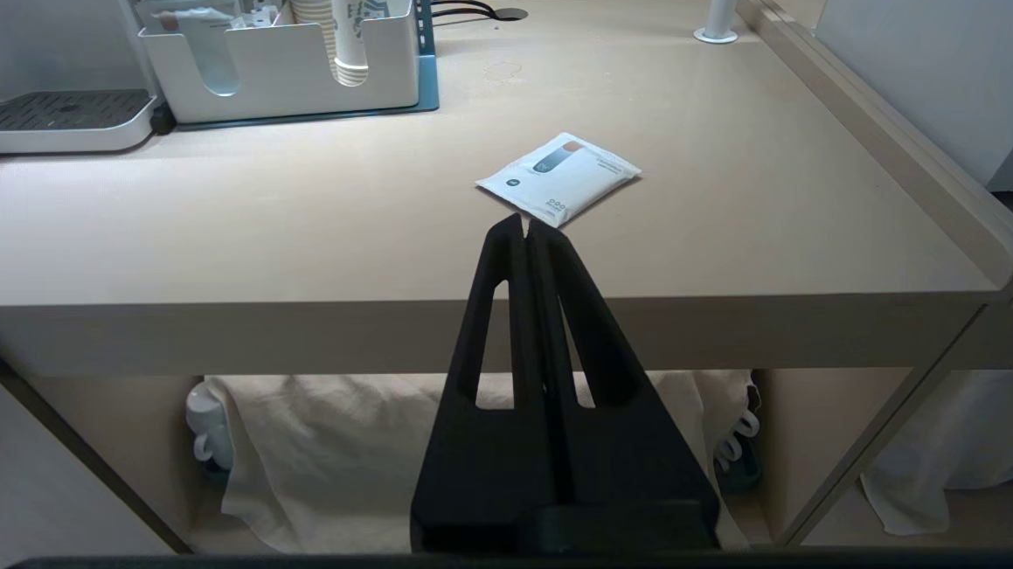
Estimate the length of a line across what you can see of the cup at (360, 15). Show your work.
Real size ≈ 5.7 cm
Edge pixels: (335, 18), (388, 12)
Size in pixels = √((388 − 335)² + (18 − 12)²) = 53 px
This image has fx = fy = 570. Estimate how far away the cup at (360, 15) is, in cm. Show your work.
Distance from the camera = focal length × real size / size in pixels = 570 × 5.7 / 53 = 61.3 cm
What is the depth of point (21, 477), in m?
0.64
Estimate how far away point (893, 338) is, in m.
0.47
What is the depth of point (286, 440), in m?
0.79
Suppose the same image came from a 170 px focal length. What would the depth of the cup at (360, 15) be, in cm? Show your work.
Distance from the camera = focal length × real size / size in pixels = 170 × 5.7 / 53 = 18.3 cm
